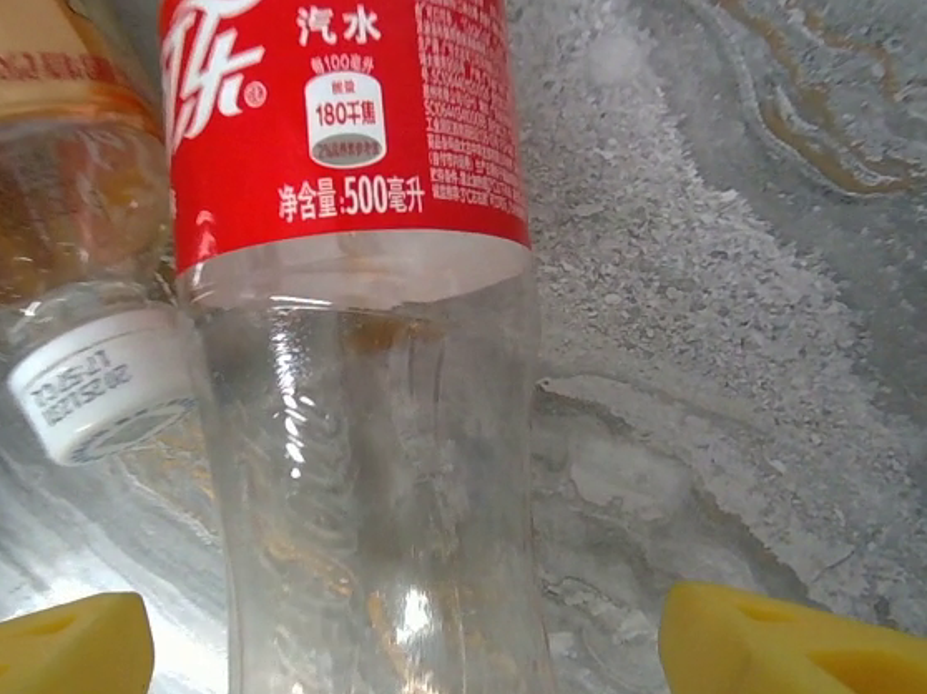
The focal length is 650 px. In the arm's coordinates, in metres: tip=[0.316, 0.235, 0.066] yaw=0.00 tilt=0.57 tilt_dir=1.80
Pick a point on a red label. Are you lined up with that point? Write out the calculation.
Red label: at (341, 102)
Spot straight below the gripper: (436, 557)
Offset right in the image ≈ -0.005 m
Offset up in the image ≈ 0.070 m
Image right, in the arm's axes = (cos(yaw), sin(yaw)) = (cos(0.00), sin(0.00)) = (1.000, 0.000)
Image up, in the arm's axes = (-sin(yaw), cos(yaw)) = (0.000, 1.000)
Move = offset right × image right + offset up × image up = -0.005 × (1.000, 0.000) + 0.070 × (0.000, 1.000) = (-0.005, 0.070) m
New position = tip + move = (0.316, 0.235) + (-0.005, 0.070) = (0.311, 0.305) m
Distance to move = √((-0.005)² + 0.070²) = 0.070 m
Lined up (within 0.02 m)? 0.070 ≥ 0.02, so no
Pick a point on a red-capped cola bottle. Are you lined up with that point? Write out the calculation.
Red-capped cola bottle: at (356, 289)
Spot straight below the gripper: (436, 557)
Offset right in the image ≈ -0.004 m
Offset up in the image ≈ 0.046 m
Image right, in the arm's axes = (cos(yaw), sin(yaw)) = (cos(0.00), sin(0.00)) = (1.000, 0.000)
Image up, in the arm's axes = (-sin(yaw), cos(yaw)) = (0.000, 1.000)
Move = offset right × image right + offset up × image up = -0.004 × (1.000, 0.000) + 0.046 × (0.000, 1.000) = (-0.004, 0.046) m
New position = tip + move = (0.316, 0.235) + (-0.004, 0.046) = (0.312, 0.281) m
Distance to move = √((-0.004)² + 0.046²) = 0.046 m
Lined up (within 0.02 m)? 0.046 ≥ 0.02, so no
